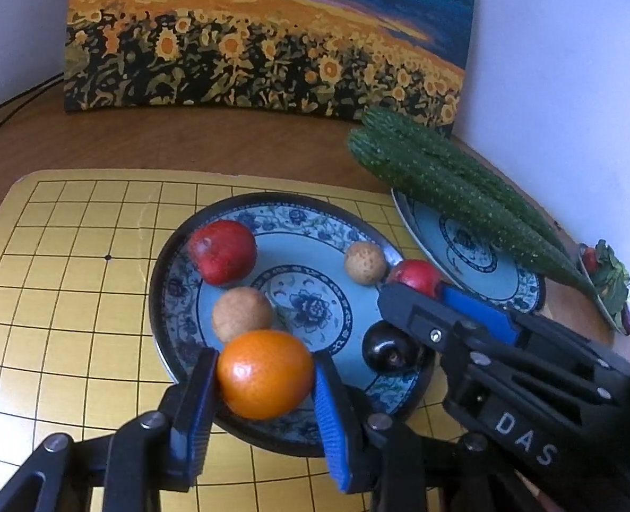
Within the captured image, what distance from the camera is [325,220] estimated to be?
0.205 metres

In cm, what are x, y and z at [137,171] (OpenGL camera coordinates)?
(-12.1, 6.1, -19.6)

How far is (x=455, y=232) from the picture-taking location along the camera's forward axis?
10.42 inches

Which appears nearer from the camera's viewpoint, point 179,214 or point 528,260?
point 179,214

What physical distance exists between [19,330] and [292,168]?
22.4 centimetres

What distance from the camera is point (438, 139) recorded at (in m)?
0.257

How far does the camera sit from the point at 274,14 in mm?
262

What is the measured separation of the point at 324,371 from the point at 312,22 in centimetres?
33.7

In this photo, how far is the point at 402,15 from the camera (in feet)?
1.014

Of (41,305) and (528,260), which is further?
(528,260)

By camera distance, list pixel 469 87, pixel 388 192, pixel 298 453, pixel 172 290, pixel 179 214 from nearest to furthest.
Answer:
pixel 298 453, pixel 172 290, pixel 179 214, pixel 388 192, pixel 469 87

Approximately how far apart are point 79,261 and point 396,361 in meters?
0.168

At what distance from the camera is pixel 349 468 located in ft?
0.207

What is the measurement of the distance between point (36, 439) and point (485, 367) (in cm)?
16.5

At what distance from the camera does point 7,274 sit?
115 mm

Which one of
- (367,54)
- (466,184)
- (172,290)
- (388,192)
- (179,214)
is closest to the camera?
(172,290)

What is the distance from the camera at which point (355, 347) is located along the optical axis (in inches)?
6.28

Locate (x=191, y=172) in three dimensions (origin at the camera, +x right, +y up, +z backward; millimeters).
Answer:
(-85, 60, -211)

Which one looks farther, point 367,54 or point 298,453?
point 367,54

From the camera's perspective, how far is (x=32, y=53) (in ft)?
0.660

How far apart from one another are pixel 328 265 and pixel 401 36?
12.80 inches

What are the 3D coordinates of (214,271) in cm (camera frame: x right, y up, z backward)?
(-4.3, -0.7, -13.6)

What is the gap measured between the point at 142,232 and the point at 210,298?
6.1cm
